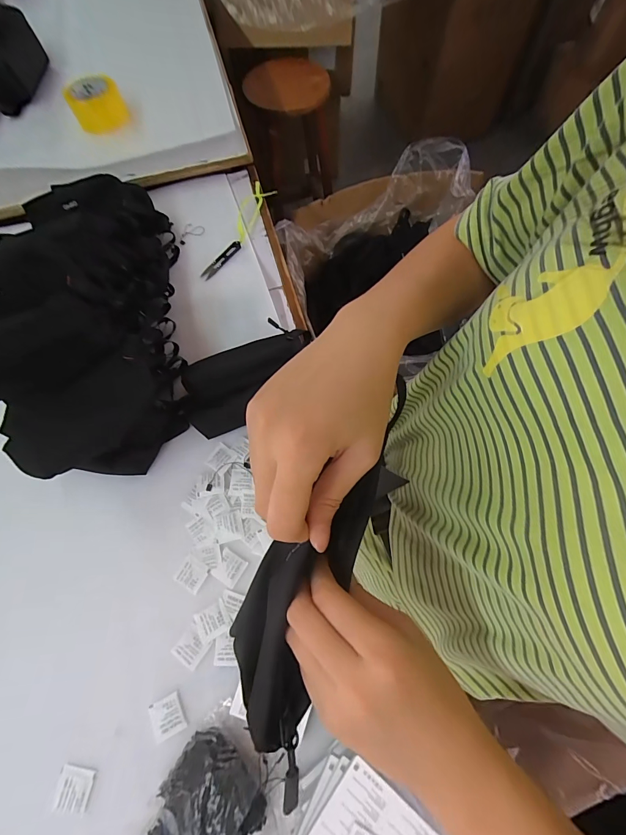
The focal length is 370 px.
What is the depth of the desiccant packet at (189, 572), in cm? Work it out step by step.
Opposite edges: (201, 560), (183, 587)
Actual size ≈ 4.4 cm
Size in the image = √((201 − 183)² + (587 − 560)²) = 32 px
Depth = focal length × actual size / size in the image = 370 × 4.4 / 32 = 50.9 cm
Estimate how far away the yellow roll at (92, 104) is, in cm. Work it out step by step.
Opposite edges: (82, 77), (111, 133)
Actual size ≈ 13.7 cm
Size in the image = √((111 − 82)² + (133 − 77)²) = 63 px
Depth = focal length × actual size / size in the image = 370 × 13.7 / 63 = 80.5 cm
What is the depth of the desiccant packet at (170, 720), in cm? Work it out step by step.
Opposite edges: (177, 690), (157, 743)
Actual size ≈ 6.9 cm
Size in the image = √((177 − 157)² + (743 − 690)²) = 57 px
Depth = focal length × actual size / size in the image = 370 × 6.9 / 57 = 44.8 cm
